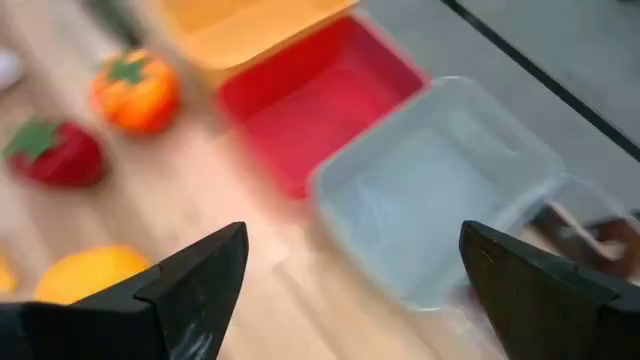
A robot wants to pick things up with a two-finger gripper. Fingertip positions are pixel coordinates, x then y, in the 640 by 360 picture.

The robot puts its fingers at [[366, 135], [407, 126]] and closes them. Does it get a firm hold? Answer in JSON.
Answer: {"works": false, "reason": "finger_hits_object"}

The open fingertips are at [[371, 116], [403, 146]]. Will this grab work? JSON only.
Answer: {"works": true}

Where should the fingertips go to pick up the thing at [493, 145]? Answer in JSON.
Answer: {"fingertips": [[473, 213], [506, 245]]}

